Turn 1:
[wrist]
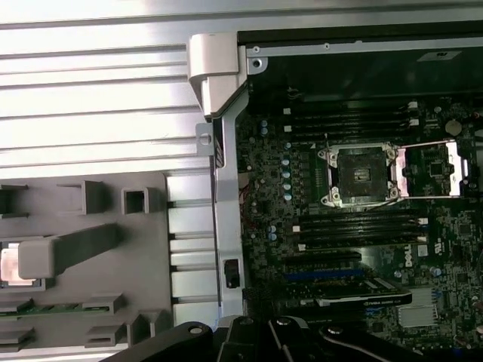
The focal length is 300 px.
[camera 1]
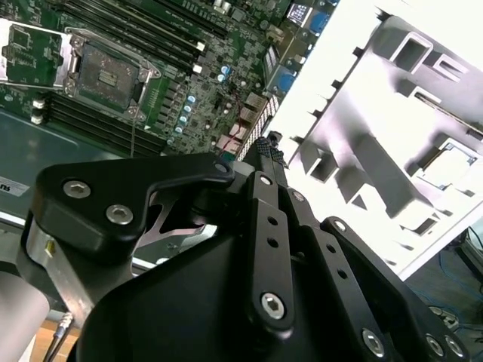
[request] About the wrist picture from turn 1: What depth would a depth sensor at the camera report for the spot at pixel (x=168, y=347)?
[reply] It's roughly 3.6 in from the lens.
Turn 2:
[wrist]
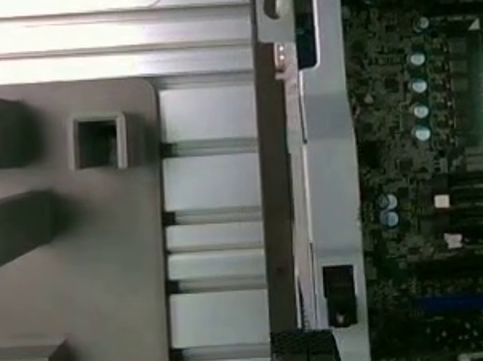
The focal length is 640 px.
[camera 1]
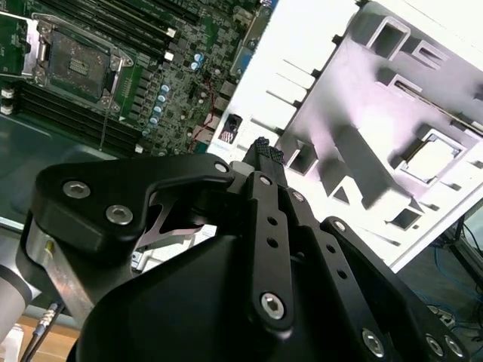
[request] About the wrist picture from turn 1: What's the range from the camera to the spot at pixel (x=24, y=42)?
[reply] Maybe 14.9 in.
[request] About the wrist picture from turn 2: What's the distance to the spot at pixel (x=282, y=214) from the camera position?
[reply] Its depth is about 14.0 in.
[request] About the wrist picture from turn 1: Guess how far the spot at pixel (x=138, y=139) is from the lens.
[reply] Close to 14.8 in.
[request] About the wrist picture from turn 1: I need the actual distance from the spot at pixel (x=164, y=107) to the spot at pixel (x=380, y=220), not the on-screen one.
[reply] That's roughly 11.7 in.
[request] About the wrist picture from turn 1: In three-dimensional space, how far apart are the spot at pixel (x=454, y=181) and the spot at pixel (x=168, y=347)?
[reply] roughly 13.1 in
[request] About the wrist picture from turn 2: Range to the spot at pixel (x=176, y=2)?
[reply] Roughly 14.4 in from the viewpoint.
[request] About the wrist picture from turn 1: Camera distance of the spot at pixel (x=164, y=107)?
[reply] It's 14.9 in away.
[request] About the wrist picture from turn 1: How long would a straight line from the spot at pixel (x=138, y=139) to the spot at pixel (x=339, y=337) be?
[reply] Close to 13.2 in.
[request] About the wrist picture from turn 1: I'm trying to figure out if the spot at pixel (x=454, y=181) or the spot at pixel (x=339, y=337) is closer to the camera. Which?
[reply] It's the spot at pixel (x=339, y=337).
